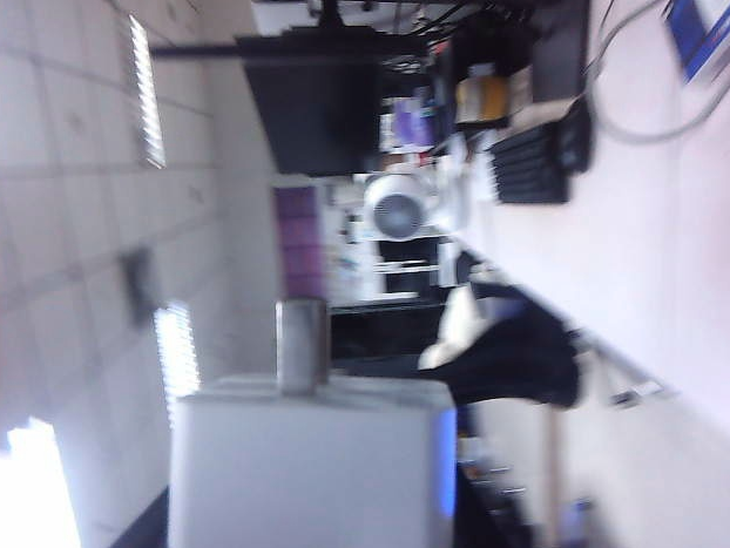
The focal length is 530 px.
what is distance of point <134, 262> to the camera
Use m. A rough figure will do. 3.7
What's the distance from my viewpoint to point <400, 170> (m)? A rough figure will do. 1.8
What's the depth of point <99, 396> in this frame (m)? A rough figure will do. 3.2
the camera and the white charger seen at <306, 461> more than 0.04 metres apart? Yep.
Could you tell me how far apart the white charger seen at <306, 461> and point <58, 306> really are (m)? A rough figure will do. 3.2
